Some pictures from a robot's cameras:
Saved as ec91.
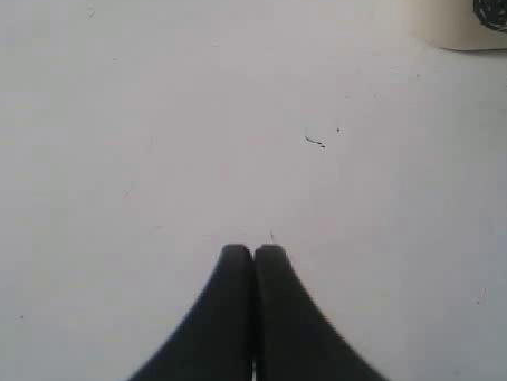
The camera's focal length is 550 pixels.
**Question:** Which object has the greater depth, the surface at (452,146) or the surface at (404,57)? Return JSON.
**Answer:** {"estimate": "surface at (404,57)"}

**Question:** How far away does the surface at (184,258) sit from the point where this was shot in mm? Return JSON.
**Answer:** {"estimate_mm": 198}

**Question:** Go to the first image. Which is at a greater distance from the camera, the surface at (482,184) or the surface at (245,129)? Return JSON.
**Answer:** {"estimate": "surface at (245,129)"}

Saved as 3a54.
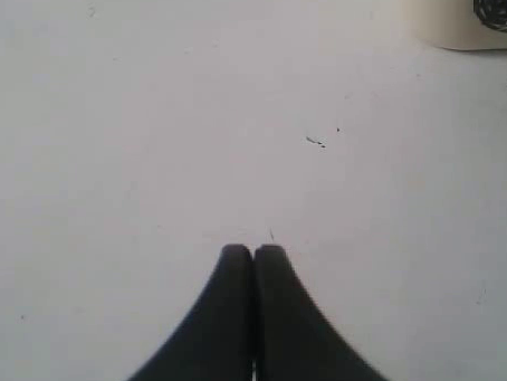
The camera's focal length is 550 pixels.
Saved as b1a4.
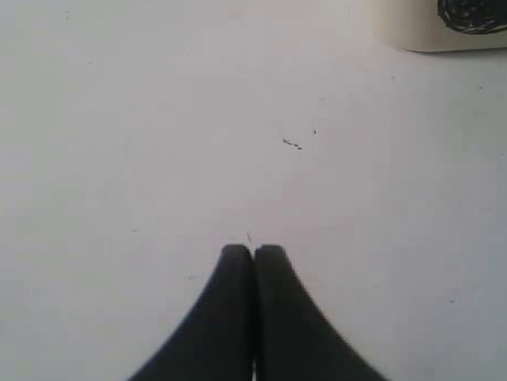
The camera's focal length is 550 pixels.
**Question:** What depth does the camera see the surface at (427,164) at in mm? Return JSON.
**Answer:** {"estimate_mm": 208}

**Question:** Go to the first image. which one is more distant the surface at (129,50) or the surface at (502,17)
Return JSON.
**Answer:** {"estimate": "surface at (129,50)"}

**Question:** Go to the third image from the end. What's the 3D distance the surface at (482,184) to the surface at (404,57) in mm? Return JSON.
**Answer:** {"estimate_mm": 73}

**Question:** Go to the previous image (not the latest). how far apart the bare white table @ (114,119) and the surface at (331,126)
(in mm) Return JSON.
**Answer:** {"estimate_mm": 97}

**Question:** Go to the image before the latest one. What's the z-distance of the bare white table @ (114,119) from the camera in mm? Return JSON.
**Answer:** {"estimate_mm": 246}

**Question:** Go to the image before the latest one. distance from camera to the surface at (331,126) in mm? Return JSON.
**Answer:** {"estimate_mm": 224}

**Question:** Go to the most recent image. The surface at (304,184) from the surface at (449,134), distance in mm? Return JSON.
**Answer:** {"estimate_mm": 60}

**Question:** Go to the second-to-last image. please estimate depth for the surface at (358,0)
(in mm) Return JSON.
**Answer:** {"estimate_mm": 271}

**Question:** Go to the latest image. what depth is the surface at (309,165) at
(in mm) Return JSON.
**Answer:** {"estimate_mm": 214}

